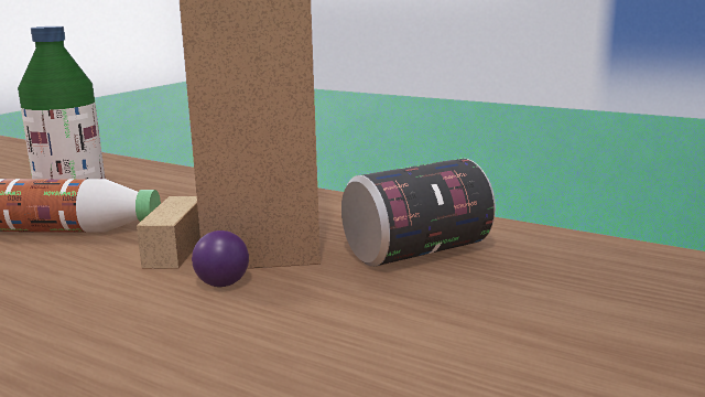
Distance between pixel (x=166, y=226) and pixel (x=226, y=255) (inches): 2.9 inches
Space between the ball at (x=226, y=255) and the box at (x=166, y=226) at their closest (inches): 1.2 inches
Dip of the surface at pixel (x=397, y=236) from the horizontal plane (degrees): 85°
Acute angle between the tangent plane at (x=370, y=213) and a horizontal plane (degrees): 90°
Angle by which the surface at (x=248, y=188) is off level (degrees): 90°
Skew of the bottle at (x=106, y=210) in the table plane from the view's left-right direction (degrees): 4°
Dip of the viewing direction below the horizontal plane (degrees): 17°
